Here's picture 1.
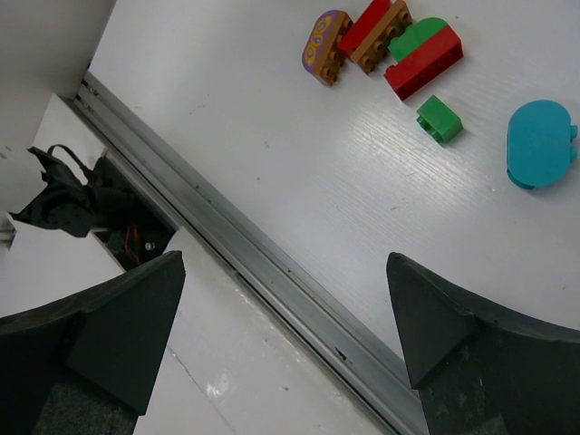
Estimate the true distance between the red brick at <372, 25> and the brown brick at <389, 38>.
0.8 inches
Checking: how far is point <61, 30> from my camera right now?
22.7 inches
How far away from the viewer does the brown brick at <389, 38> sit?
12.8 inches
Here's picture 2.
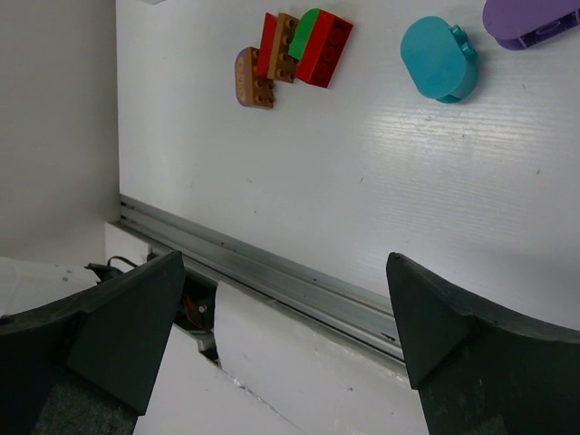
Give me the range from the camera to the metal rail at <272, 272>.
17.9 inches
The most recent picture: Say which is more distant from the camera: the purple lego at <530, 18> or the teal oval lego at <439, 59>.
the teal oval lego
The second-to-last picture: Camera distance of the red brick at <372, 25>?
12.7 inches
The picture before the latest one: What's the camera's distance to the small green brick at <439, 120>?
11.4 inches
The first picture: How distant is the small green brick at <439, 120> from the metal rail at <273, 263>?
9.1 inches
